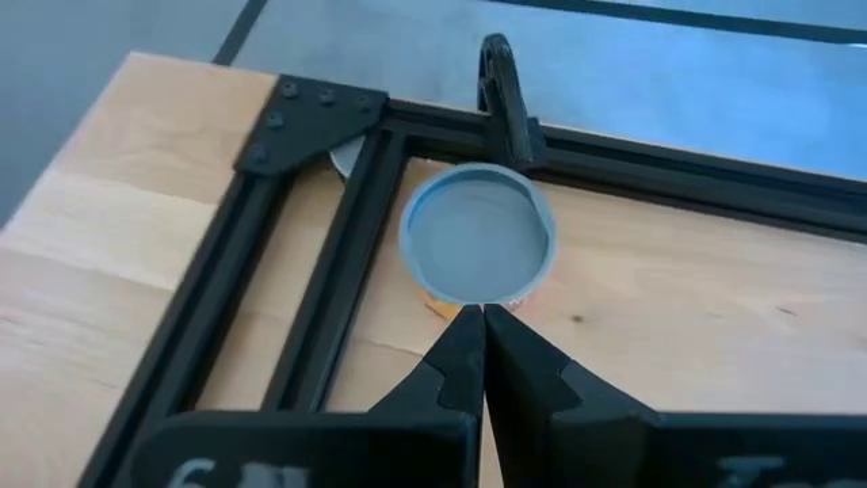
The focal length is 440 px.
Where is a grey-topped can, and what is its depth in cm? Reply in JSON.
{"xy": [477, 244], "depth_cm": 18.0}
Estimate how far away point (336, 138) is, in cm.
21.2
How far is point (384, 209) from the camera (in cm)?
20.4
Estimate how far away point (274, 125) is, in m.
0.214
